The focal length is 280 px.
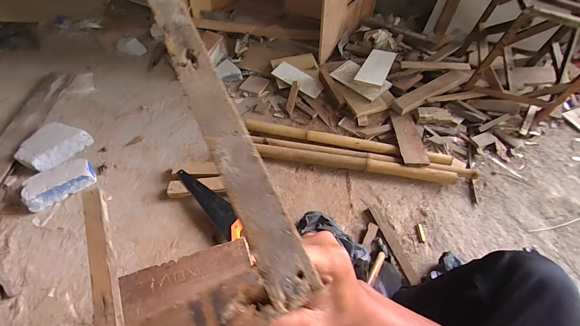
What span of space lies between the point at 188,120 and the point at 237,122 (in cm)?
109.5

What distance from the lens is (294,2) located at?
1.585m

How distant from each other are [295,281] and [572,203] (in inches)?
52.13

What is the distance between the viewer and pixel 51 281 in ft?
2.622

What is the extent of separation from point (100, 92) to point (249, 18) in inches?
41.29

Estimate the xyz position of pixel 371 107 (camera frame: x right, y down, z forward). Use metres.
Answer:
(0.350, -0.238, 1.177)

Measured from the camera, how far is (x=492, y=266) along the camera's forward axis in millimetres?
441

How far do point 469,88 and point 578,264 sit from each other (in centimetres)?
71.7

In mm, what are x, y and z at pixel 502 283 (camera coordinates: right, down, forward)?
(331, 188, 429)

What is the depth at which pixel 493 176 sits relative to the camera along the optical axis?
107.3 cm

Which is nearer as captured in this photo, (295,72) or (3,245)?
(3,245)

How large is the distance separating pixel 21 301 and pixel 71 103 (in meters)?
0.926

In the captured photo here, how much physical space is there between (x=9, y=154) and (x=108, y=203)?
0.465 meters

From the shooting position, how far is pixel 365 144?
108.6cm

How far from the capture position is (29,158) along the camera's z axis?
101.3 cm

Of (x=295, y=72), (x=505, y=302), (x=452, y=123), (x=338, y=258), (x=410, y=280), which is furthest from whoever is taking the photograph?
(x=295, y=72)

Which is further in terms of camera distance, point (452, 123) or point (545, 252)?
point (452, 123)

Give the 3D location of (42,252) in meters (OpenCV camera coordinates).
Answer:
(-0.767, 0.279, 0.853)

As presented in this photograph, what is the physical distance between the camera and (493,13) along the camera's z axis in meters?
1.276

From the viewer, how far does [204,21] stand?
1.702 metres

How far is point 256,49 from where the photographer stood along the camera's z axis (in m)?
1.483

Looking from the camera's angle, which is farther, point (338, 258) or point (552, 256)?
point (552, 256)

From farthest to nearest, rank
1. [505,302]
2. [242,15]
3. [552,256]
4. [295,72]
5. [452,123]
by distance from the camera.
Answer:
1. [242,15]
2. [295,72]
3. [452,123]
4. [552,256]
5. [505,302]
